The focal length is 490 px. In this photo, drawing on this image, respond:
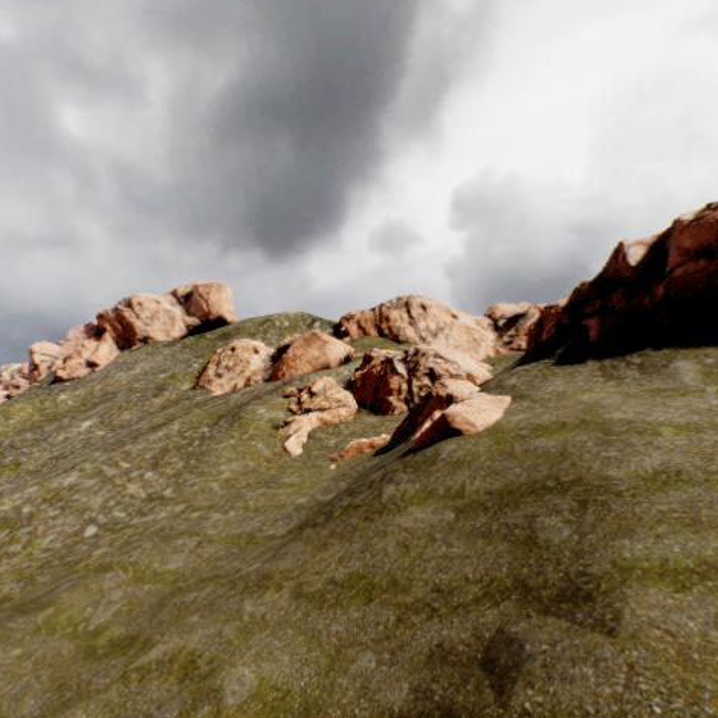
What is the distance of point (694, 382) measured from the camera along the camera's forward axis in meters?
16.4

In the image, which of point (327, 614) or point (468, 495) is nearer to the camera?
point (327, 614)

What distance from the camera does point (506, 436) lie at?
613 inches

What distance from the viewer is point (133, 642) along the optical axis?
40.3 feet

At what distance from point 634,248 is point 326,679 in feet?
70.9

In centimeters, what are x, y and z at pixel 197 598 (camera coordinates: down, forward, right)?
(718, 1375, -482)

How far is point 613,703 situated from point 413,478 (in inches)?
377

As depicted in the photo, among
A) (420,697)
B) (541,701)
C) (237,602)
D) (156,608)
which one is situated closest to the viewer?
(541,701)

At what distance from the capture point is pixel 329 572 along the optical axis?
41.2 feet

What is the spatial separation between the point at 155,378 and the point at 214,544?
182 feet

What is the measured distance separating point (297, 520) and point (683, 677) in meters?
14.6

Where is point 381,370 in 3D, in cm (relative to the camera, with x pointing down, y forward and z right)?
(122, 4288, 181)

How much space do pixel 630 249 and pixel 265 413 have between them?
26.8m

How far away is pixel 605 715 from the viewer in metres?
5.89

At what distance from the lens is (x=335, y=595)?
1153 centimetres

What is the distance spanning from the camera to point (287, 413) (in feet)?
128

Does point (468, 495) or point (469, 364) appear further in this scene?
point (469, 364)

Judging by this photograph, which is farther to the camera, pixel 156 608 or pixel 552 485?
pixel 156 608

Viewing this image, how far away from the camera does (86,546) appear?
2342 centimetres

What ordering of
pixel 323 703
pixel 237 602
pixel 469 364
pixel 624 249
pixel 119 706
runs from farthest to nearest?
1. pixel 469 364
2. pixel 624 249
3. pixel 237 602
4. pixel 119 706
5. pixel 323 703

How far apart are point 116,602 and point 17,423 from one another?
54.7 m

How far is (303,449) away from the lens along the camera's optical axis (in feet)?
110

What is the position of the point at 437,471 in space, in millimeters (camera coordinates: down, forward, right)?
(3522, 14991, 2379)
